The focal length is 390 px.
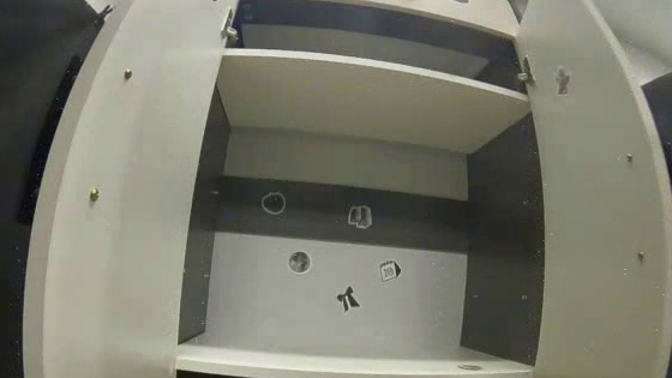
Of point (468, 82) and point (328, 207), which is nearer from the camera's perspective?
point (468, 82)

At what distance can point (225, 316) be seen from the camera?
596 mm

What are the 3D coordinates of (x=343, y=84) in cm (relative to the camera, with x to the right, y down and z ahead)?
(1.4, -17.3, 53.9)

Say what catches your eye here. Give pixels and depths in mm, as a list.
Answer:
- cabinet (357,197): 682 mm

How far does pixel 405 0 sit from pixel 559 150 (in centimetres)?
34.4

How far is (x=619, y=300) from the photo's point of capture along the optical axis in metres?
0.295

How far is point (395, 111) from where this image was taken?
0.603 metres

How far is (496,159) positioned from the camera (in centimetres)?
63.1

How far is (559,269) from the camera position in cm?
40.5

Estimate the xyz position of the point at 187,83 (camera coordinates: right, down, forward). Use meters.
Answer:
(-0.137, -0.123, 0.343)

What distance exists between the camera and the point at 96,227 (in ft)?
0.606

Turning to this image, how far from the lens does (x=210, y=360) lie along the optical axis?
0.354 m

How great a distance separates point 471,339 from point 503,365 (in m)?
0.175

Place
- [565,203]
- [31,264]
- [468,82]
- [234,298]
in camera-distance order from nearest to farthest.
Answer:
[31,264]
[565,203]
[468,82]
[234,298]

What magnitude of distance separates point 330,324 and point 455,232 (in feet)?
0.992

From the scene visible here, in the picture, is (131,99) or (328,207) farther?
(328,207)

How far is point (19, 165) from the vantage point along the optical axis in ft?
2.320

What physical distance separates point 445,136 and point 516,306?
1.154 ft
